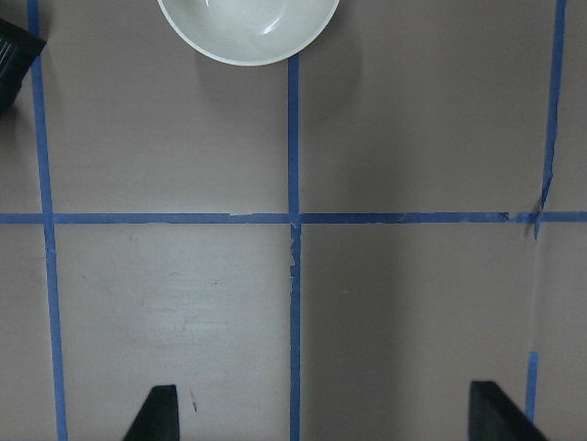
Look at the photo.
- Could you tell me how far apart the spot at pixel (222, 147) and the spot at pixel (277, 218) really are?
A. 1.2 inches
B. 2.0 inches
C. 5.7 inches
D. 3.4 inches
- D
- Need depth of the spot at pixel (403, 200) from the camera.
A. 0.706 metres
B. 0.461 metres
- B
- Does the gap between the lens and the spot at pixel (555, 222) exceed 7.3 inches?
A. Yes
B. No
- A
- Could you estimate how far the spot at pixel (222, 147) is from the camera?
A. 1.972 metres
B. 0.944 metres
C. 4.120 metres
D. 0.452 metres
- D
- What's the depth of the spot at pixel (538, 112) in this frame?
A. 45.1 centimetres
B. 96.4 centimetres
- A
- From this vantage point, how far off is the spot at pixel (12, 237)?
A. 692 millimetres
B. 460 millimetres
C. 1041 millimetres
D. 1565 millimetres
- B
